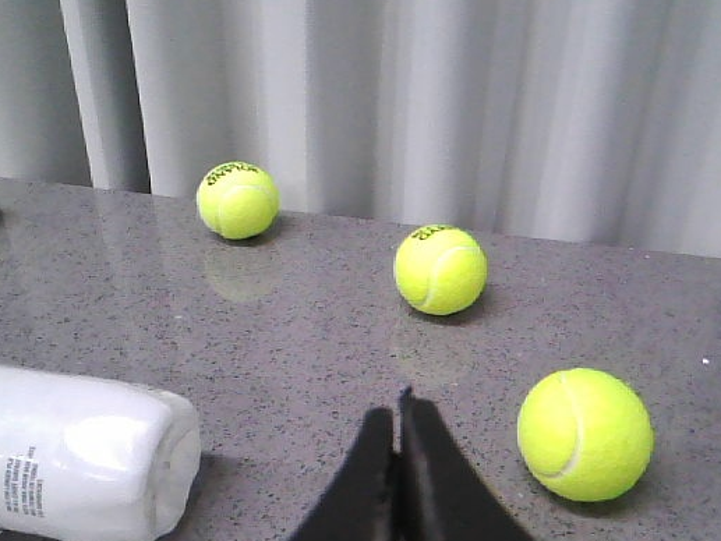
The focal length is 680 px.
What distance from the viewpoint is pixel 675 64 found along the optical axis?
567mm

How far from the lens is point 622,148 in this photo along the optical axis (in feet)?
1.961

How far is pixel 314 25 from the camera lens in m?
0.578

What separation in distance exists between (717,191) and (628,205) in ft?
0.248

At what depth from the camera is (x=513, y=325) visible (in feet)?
1.639

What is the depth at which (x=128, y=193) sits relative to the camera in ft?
2.282

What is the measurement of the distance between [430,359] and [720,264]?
11.96 inches

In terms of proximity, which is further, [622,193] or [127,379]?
[622,193]

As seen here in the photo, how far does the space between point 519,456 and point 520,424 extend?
3.4 centimetres

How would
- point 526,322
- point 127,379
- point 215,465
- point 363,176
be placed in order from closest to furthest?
point 215,465, point 127,379, point 526,322, point 363,176

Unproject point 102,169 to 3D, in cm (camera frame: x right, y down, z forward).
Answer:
(-25.7, -10.1, 70.0)

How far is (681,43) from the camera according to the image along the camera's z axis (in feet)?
1.832

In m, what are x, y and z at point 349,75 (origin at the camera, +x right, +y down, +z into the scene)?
(-0.010, -0.174, 0.616)

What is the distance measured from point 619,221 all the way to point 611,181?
0.048m

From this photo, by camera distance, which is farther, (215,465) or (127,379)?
(127,379)

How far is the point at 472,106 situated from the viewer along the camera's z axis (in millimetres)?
602

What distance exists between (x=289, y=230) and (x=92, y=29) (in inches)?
9.94

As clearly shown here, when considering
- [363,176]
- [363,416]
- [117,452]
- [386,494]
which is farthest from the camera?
[363,176]

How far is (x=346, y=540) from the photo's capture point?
0.075m

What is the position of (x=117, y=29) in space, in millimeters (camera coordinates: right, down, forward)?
(-223, -221, 646)

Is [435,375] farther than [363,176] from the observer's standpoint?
No

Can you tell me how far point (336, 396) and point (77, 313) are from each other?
210 mm

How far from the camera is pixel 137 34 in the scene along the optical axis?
623mm
